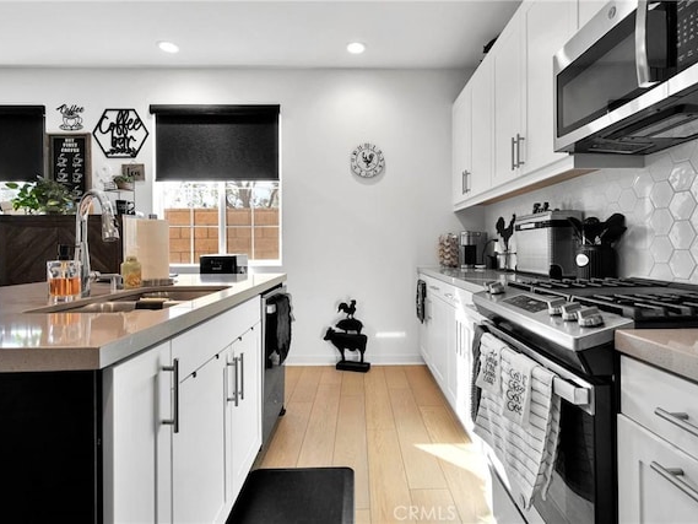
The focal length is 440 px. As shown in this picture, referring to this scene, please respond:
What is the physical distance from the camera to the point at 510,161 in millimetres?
2506

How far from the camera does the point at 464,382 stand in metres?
2.33

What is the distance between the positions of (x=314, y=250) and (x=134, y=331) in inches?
131

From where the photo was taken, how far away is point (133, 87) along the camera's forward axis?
166 inches

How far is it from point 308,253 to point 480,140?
187 centimetres

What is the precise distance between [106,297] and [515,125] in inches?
85.2

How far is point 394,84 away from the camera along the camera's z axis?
411 cm

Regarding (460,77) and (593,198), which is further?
(460,77)

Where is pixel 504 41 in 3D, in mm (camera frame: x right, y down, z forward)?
(932, -1318, 2585)

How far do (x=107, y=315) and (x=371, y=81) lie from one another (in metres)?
3.64

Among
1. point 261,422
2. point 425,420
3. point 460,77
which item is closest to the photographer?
point 261,422

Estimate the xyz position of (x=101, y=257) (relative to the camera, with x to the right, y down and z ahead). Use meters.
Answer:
(-2.00, -0.04, 3.63)

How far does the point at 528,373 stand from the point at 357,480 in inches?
47.8

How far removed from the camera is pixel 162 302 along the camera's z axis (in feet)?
5.59

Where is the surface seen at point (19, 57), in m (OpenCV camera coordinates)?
(-2.93, -1.82, 4.02)

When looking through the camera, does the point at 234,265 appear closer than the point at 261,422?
No

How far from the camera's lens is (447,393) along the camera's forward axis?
2.82m

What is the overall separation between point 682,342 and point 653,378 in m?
0.09

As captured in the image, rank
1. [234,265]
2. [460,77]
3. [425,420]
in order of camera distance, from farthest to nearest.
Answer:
[460,77] > [234,265] > [425,420]

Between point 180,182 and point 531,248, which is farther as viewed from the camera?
point 180,182

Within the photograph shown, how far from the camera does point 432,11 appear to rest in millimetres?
3133

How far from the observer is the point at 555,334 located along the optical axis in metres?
1.02

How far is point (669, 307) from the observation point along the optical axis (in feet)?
3.27
